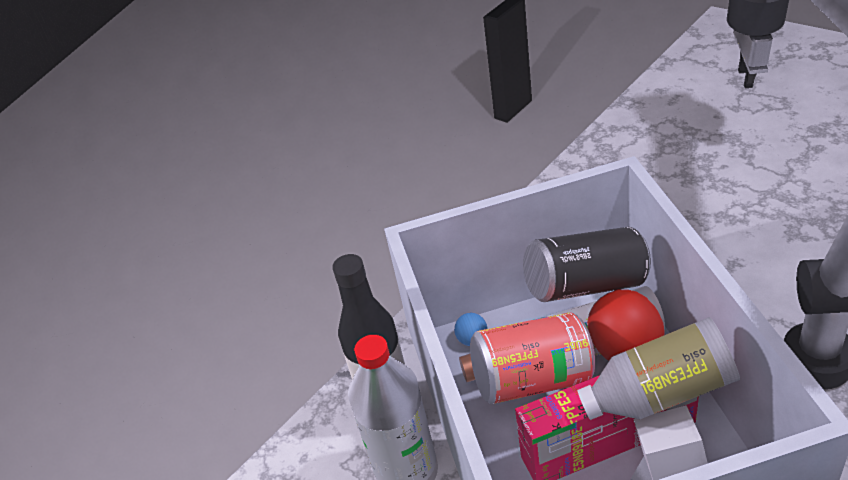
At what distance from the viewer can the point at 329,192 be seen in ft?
7.787

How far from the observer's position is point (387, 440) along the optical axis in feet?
2.647

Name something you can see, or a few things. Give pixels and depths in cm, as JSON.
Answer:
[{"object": "ball", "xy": [468, 327], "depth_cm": 98.5}]

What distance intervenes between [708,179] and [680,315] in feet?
1.034

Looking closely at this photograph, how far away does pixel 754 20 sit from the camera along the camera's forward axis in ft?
3.457

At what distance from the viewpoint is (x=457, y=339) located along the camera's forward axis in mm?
1022

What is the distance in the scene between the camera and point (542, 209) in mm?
963

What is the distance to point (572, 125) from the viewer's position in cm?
243.7

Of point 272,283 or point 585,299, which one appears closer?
point 585,299

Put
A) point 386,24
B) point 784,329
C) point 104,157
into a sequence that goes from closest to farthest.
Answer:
point 784,329
point 104,157
point 386,24

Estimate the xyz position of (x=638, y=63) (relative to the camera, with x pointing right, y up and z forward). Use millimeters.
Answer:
(671, 552, 2625)

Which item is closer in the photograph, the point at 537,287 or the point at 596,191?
the point at 537,287

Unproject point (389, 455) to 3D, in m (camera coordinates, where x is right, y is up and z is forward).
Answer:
(-0.034, -0.212, 0.824)

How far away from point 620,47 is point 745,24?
1698mm

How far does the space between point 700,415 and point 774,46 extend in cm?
76.8

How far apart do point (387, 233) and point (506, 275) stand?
6.77 inches

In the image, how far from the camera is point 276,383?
6.185ft

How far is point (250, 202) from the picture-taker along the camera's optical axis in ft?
7.853
